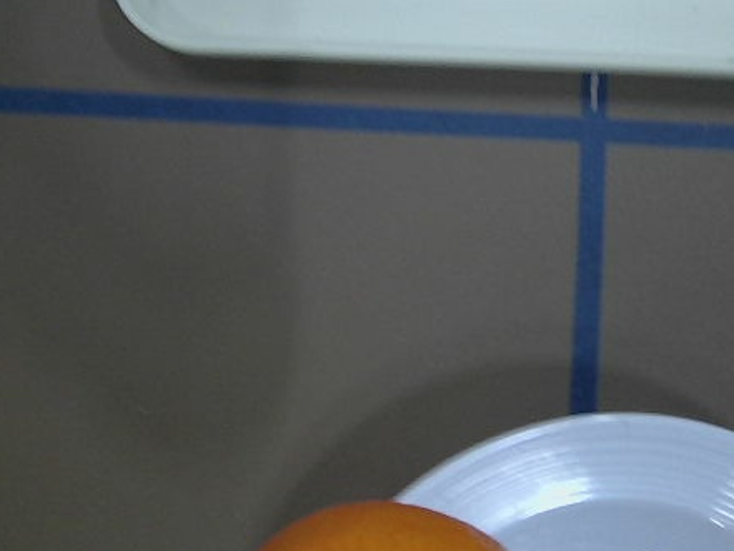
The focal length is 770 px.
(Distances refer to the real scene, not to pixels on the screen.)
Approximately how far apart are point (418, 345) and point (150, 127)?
0.129 meters

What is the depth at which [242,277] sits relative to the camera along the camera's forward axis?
284mm

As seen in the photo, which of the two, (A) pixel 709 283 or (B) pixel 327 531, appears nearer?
(B) pixel 327 531

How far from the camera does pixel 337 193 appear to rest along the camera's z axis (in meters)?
0.290

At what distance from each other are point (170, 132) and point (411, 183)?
9.3 cm

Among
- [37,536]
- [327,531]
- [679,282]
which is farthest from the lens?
[679,282]

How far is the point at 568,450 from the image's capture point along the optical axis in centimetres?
24.9

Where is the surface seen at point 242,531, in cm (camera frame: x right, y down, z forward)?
(-4.5, 9.2, 27.5)

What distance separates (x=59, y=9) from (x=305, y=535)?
0.735ft

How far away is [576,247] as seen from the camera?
0.294 metres

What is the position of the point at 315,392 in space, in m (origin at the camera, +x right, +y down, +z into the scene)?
(-0.019, 0.042, 0.281)

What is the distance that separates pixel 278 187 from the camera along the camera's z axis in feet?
0.947

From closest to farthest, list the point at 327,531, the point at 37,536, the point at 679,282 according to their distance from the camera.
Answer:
the point at 327,531, the point at 37,536, the point at 679,282

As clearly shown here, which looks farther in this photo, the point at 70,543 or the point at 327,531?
the point at 70,543

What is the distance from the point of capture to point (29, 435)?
274 mm

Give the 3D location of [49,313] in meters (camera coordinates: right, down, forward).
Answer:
(-0.116, 0.014, 0.278)

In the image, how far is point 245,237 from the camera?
0.938ft

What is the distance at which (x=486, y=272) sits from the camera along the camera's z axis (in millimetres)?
290

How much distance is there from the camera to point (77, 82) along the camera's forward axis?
28.7 cm

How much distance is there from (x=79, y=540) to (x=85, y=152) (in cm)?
14.1

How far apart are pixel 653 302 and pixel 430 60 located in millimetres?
122

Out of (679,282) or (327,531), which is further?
(679,282)

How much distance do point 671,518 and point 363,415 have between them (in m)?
0.106
